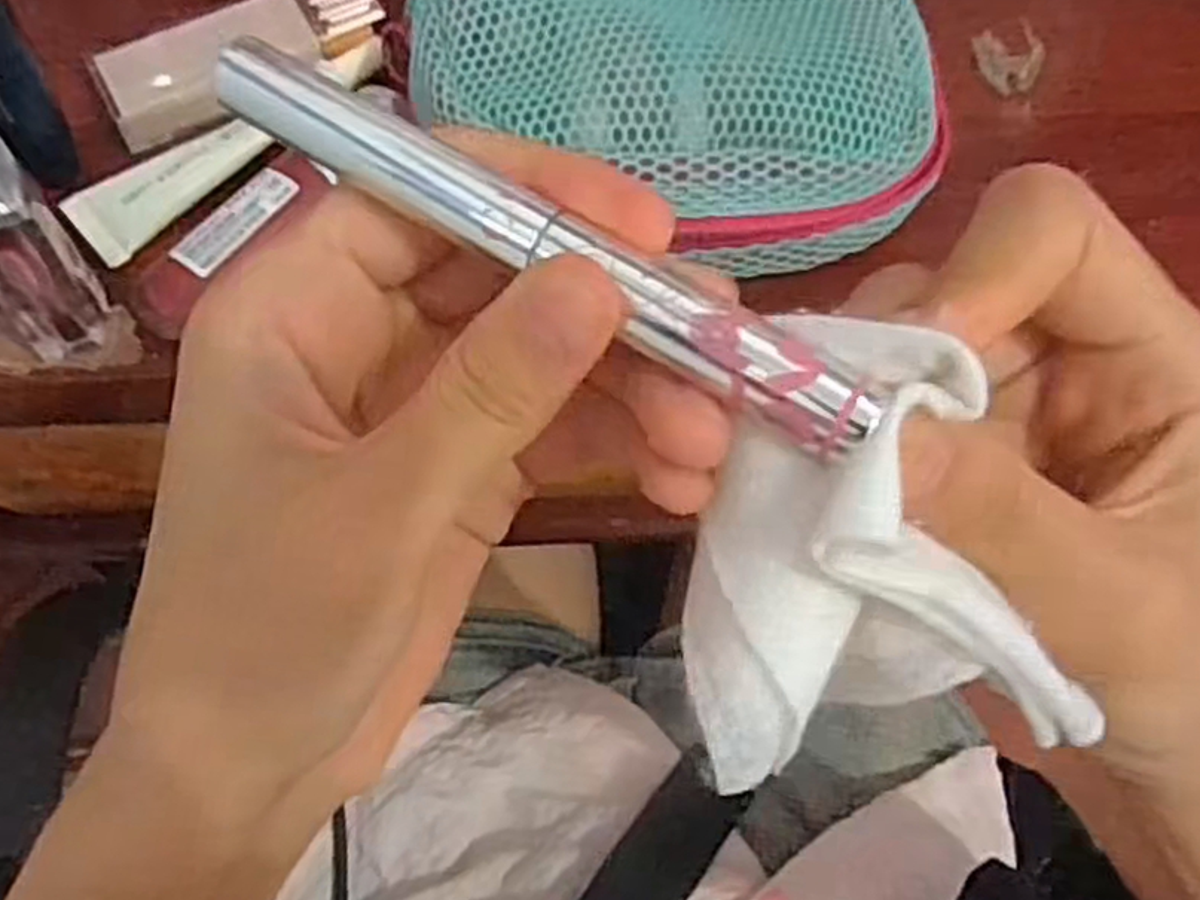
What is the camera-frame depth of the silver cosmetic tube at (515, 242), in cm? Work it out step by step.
Opposite edges: (216, 64), (870, 431)
Actual size across the line of sight ≈ 10.9 cm
Size in pixels = √((870 − 216)² + (431 − 64)²) = 750 px
Focal length ≈ 1080 px
Distance = focal length × actual size ÷ size in pixels = 1080 × 10.9 ÷ 750 = 15.7 cm
